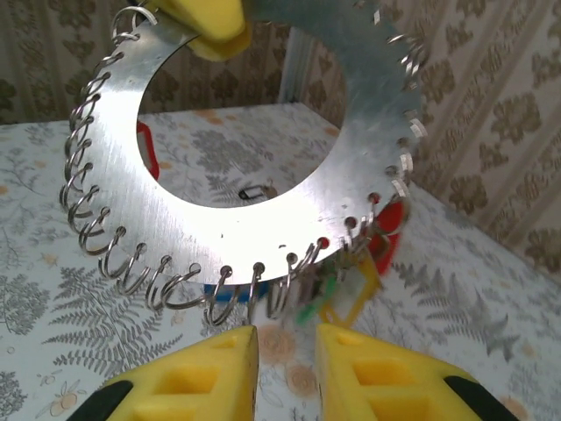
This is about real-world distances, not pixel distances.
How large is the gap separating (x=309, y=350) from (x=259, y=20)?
0.278m

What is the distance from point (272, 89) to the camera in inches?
34.00

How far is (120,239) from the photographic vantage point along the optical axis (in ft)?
0.413

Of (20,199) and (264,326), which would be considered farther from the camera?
(20,199)

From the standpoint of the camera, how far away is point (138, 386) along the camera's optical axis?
6.2 centimetres

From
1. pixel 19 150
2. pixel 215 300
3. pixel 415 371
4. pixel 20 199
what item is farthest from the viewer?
pixel 19 150

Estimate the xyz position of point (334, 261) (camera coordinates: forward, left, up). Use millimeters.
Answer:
(118, -18, -18)

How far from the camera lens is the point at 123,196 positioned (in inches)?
5.14

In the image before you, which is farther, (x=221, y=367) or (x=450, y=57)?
(x=450, y=57)

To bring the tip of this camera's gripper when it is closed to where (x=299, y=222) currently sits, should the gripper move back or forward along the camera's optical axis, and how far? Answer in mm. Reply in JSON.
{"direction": "forward", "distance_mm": 24}

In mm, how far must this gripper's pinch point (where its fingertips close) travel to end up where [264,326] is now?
253

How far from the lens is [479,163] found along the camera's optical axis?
21.52 inches

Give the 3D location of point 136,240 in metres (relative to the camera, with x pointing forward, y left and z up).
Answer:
(0.125, 0.054, -0.011)

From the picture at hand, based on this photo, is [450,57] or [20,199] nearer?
[20,199]

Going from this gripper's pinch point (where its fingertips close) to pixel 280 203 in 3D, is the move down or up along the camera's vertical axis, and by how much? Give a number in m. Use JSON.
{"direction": "up", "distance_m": 0.038}

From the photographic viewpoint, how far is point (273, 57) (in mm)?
813

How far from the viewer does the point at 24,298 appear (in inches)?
12.21

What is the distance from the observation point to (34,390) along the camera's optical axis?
25.5 centimetres

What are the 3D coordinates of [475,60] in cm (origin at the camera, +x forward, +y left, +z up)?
(52.1, -29.6, 22.9)

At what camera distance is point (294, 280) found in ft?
0.390

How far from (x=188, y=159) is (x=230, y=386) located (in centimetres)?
51.3

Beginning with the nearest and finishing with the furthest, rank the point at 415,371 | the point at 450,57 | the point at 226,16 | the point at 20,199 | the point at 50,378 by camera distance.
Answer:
the point at 415,371 → the point at 226,16 → the point at 50,378 → the point at 20,199 → the point at 450,57

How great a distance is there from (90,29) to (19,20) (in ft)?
0.319

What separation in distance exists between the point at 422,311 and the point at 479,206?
0.894 feet

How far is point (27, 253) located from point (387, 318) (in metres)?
0.382

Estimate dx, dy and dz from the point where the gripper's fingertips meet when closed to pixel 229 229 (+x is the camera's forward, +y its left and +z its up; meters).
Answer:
(0.028, 0.020, 0.029)

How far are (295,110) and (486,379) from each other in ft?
2.049
